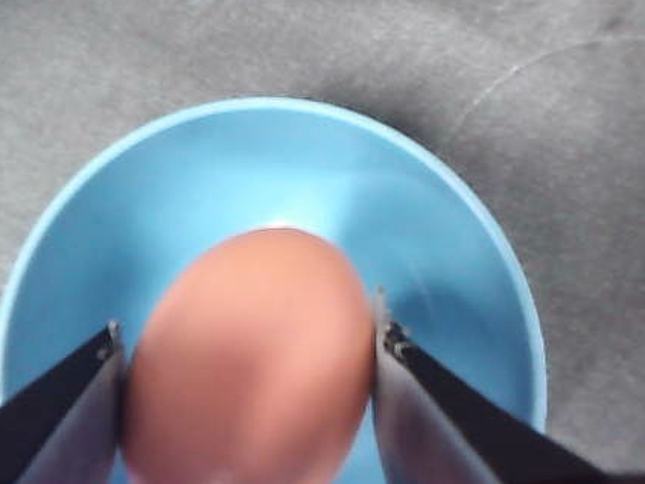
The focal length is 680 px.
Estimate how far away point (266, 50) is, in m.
0.219
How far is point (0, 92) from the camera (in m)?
0.232
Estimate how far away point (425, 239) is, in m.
0.171
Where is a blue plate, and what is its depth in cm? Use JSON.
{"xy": [213, 172], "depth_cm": 18.4}
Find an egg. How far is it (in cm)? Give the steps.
Pixel: (251, 370)
Endpoints: (137, 345), (354, 432)
Span in the image = √((354 − 137)² + (432 − 345)²) = 234 px
Real span ≈ 4.1 cm
Distance from the camera = focal length × real span ÷ span in the image = 680 × 4.1 ÷ 234 = 11.9 cm
